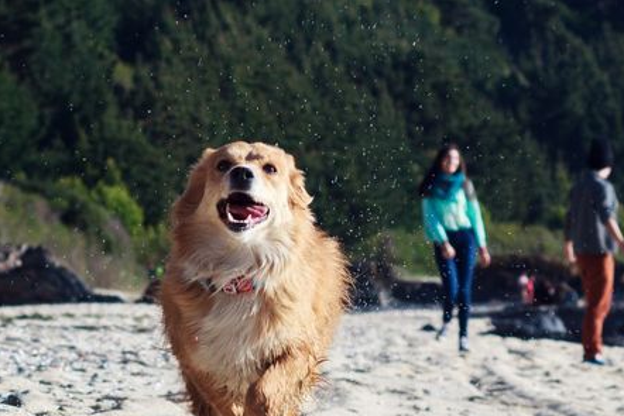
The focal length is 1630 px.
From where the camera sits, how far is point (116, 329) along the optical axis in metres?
14.2

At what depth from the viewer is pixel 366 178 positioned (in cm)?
5060

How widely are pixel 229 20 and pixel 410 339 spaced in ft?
141

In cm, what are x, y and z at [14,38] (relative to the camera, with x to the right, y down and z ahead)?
(-831, -475, 4522)

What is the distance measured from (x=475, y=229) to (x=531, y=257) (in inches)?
1025

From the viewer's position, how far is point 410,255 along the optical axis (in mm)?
47338

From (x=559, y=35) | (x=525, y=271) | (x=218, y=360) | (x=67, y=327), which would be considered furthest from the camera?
(x=559, y=35)

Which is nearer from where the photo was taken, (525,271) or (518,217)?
(525,271)

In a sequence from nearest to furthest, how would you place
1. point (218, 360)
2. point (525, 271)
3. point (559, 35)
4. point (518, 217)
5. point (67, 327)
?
1. point (218, 360)
2. point (67, 327)
3. point (525, 271)
4. point (518, 217)
5. point (559, 35)

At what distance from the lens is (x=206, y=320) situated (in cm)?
583

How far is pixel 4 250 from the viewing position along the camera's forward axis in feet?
83.5

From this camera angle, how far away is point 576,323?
63.0 feet

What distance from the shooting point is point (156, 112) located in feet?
161

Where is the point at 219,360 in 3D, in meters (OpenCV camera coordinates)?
(-0.33, 0.54, 5.75)

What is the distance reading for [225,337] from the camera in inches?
227

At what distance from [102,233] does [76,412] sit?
106 feet

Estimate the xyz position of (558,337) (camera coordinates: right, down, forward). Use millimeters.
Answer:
(2555, 1352, 17105)

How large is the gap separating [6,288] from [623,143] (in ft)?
163

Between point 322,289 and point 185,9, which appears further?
point 185,9

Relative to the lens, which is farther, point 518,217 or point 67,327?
point 518,217

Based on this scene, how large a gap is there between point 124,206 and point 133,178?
2.10 meters

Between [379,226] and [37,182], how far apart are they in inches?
409

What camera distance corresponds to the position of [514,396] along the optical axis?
10177mm
